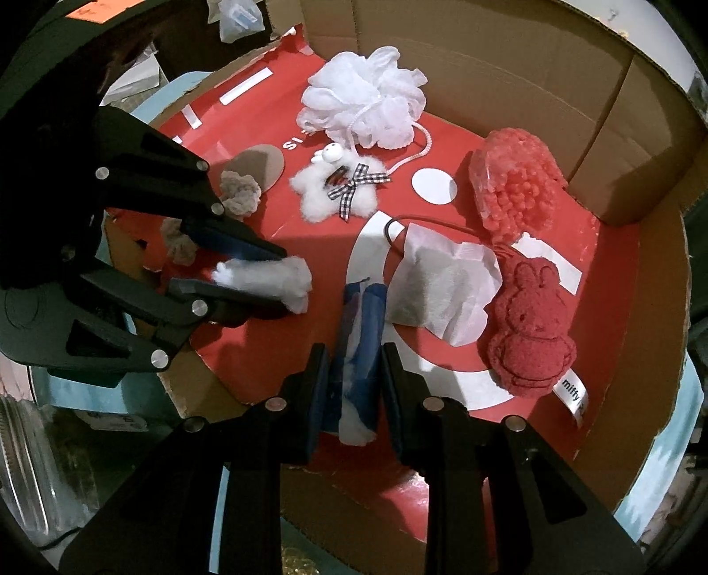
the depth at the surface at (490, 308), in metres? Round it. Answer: 0.13 metres
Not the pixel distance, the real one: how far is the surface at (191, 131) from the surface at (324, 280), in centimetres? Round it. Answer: 19 centimetres
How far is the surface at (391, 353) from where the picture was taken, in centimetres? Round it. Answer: 11 centimetres
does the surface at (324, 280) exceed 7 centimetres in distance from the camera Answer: Yes
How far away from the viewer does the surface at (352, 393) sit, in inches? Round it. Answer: 4 inches
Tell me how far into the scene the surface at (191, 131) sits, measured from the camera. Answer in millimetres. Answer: 186 millimetres
